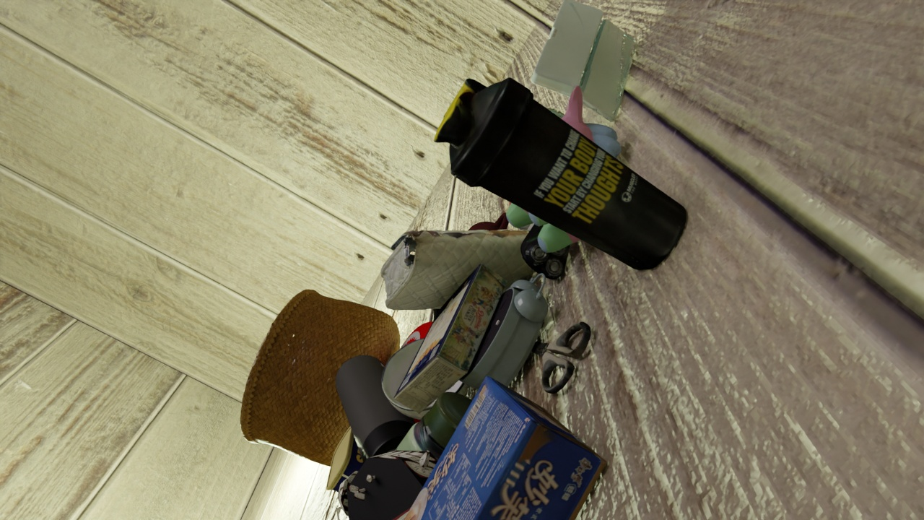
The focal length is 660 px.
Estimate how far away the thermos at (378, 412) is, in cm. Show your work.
Edge pixels: (347, 360), (395, 449)
Actual size across the view ≈ 14.2 cm
Size in the image = sqrt((395 - 347)^2 + (449 - 360)^2) = 101 px
Depth = focal length * actual size / size in the image = 660 * 14.2 / 101 = 92.8 cm
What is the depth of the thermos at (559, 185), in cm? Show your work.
Edge pixels: (450, 107), (671, 253)
Actual size across the view ≈ 22.9 cm
Size in the image = sqrt((671 - 450)^2 + (253 - 107)^2) = 265 px
Depth = focal length * actual size / size in the image = 660 * 22.9 / 265 = 57.0 cm
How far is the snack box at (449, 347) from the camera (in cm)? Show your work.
Edge pixels: (488, 270), (415, 411)
Actual size across the view ≈ 19.3 cm
Size in the image = sqrt((488 - 415)^2 + (411 - 270)^2) = 159 px
Depth = focal length * actual size / size in the image = 660 * 19.3 / 159 = 80.1 cm
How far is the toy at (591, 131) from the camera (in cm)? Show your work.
Edge pixels: (581, 91), (509, 223)
Actual size across the view ≈ 17.5 cm
Size in the image = sqrt((581 - 509)^2 + (223 - 91)^2) = 150 px
Depth = focal length * actual size / size in the image = 660 * 17.5 / 150 = 77.0 cm
